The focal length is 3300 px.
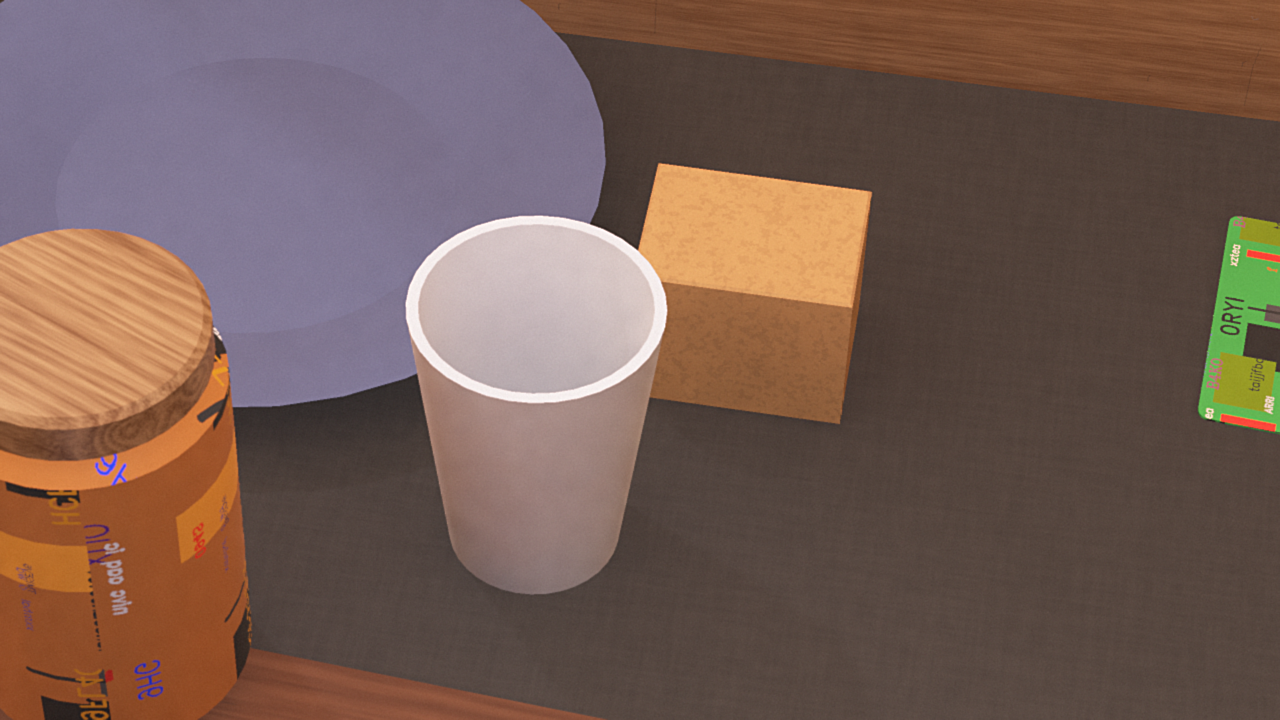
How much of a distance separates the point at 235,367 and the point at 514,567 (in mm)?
107

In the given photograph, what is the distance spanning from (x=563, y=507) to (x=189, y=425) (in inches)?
4.72

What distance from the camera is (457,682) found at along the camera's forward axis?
0.87 meters

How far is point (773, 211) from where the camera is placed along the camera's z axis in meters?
0.93

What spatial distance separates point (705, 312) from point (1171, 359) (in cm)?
14.5

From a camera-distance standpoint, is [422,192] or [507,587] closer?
[507,587]

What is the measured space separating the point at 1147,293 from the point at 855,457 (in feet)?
0.37

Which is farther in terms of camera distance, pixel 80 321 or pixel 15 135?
pixel 15 135

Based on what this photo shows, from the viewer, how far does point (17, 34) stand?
101.8 centimetres

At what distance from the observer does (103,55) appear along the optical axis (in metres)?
1.02

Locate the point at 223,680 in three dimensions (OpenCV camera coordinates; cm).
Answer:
(-10.7, 8.3, 85.2)

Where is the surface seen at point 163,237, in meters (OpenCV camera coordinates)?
(-0.141, -0.036, 0.978)

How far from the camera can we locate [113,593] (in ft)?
2.63

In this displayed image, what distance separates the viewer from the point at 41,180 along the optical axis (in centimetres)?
99.1

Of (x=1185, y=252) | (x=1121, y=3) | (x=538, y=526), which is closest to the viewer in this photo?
(x=538, y=526)

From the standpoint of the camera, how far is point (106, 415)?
0.76 meters

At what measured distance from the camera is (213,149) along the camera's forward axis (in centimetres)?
100.5
